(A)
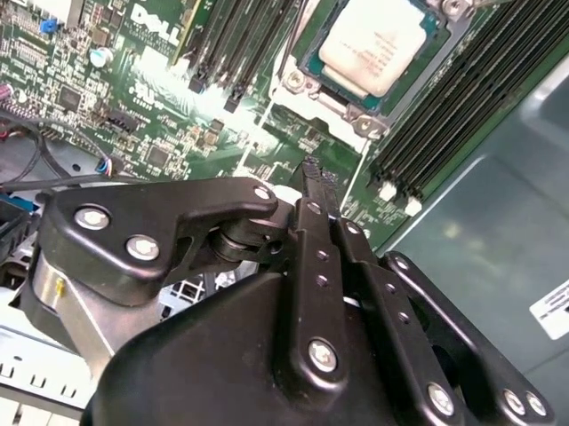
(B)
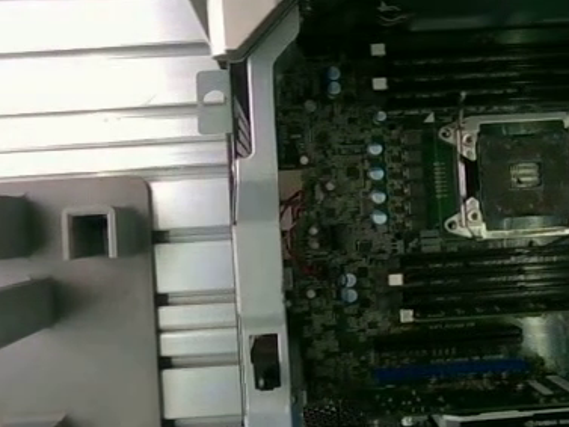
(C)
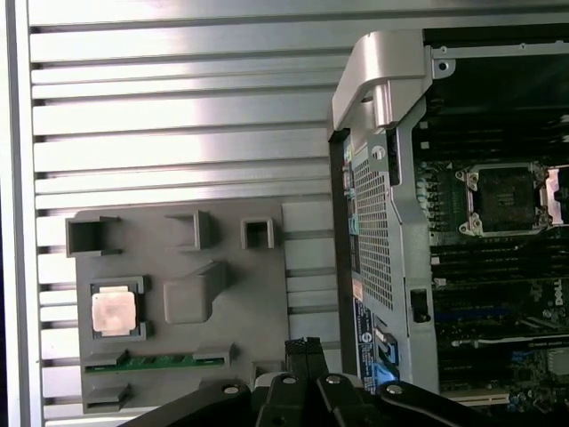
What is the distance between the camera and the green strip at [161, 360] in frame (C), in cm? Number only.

35.3

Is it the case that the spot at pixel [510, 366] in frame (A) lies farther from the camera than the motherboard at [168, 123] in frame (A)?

No.

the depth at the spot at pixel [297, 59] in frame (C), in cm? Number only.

38.5

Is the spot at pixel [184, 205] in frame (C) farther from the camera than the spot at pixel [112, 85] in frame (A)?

Yes.

